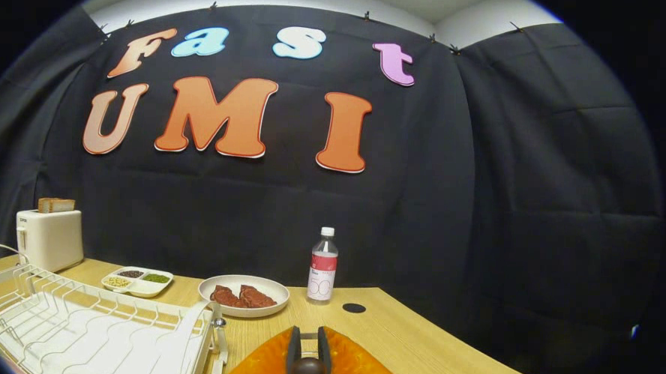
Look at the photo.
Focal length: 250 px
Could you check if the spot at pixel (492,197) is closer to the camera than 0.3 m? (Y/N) N.
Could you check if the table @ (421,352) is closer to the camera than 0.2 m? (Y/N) N.
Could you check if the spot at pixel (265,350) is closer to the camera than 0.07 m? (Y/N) N.
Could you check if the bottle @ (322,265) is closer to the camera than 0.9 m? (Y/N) Y.
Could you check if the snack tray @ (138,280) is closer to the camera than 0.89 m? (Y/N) Y.
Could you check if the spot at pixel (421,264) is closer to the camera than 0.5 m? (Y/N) N.
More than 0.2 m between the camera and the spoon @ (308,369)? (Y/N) N.
